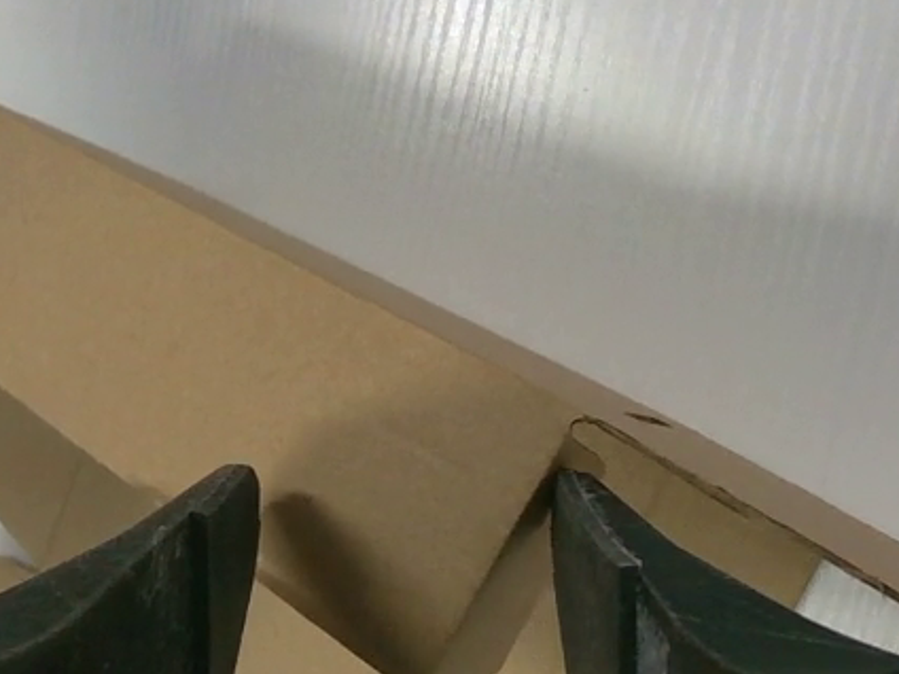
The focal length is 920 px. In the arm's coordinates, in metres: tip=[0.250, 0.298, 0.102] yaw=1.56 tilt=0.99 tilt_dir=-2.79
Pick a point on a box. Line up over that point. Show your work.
Box: pixel (187, 348)
Going straight down, the gripper lands at: (403, 496)
Offset right in the picture ~ -0.038 m
Offset up in the picture ~ 0.025 m
Picture right, in the arm's axes = (cos(yaw), sin(yaw)) = (cos(1.56), sin(1.56)) = (0.011, 1.000)
Picture up, in the arm's axes = (-sin(yaw), cos(yaw)) = (-1.000, 0.011)
Move = offset right * picture right + offset up * picture up = -0.038 * (0.011, 1.000) + 0.025 * (-1.000, 0.011) = (-0.025, -0.038) m
Target = tip + move = (0.250, 0.298) + (-0.025, -0.038) = (0.225, 0.260) m
Distance to move = sqrt((-0.025)**2 + (-0.038)**2) = 0.045 m
Lined up already (within 0.02 m)? 0.045 >= 0.02, so no
